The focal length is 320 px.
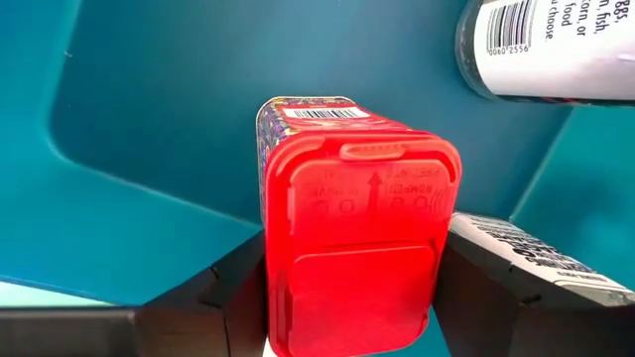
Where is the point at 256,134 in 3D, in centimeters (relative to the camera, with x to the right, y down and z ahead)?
(-2.8, -2.1, 14.3)

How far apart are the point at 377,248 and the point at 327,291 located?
0.015 m

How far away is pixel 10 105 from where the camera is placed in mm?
117

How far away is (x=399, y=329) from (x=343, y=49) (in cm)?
11.6

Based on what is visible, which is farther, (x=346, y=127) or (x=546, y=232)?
(x=546, y=232)

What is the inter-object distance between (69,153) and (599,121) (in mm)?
255

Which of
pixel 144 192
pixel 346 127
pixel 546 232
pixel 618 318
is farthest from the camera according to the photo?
pixel 546 232

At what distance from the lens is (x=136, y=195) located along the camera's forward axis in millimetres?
143

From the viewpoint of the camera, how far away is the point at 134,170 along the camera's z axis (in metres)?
0.142

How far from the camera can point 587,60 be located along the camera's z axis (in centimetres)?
10.1

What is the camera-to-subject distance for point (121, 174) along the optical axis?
142mm

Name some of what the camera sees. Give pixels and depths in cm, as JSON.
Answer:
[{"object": "red-lidded container", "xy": [349, 238], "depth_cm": 7.1}]

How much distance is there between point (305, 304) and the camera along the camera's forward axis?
7.5 cm

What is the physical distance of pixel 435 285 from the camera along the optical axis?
3.39 inches

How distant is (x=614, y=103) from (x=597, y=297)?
64mm

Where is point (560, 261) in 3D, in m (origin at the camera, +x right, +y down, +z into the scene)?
(0.095, 0.032, 0.125)

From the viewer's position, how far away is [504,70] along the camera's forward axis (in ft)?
0.432

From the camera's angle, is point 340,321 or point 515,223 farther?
point 515,223
